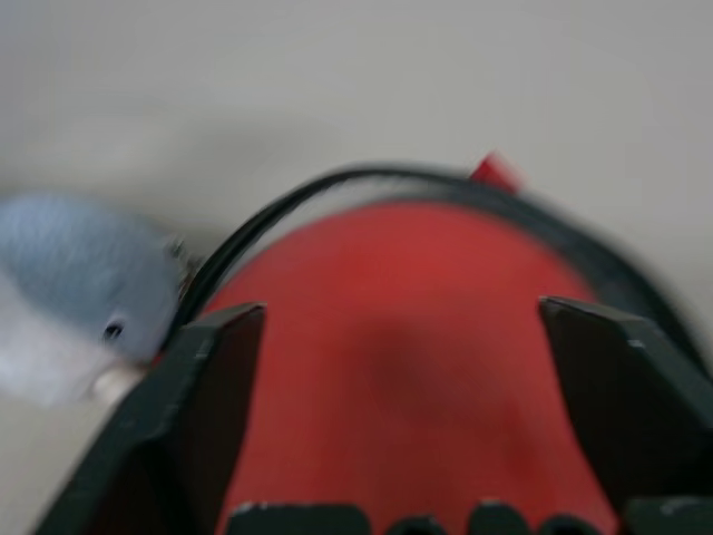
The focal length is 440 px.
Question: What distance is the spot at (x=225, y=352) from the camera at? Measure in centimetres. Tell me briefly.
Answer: Relative to the camera, the spot at (x=225, y=352) sits at a depth of 7.7 cm.

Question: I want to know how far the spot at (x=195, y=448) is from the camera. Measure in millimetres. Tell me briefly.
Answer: From where the picture was taken, the spot at (x=195, y=448) is about 65 mm away.

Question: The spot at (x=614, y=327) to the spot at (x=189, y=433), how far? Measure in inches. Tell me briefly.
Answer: As the crow flies, the spot at (x=614, y=327) to the spot at (x=189, y=433) is 2.8 in.

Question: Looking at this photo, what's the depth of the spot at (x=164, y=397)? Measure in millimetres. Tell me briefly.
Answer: The z-distance from the camera to the spot at (x=164, y=397) is 61 mm.

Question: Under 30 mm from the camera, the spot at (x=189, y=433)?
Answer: no

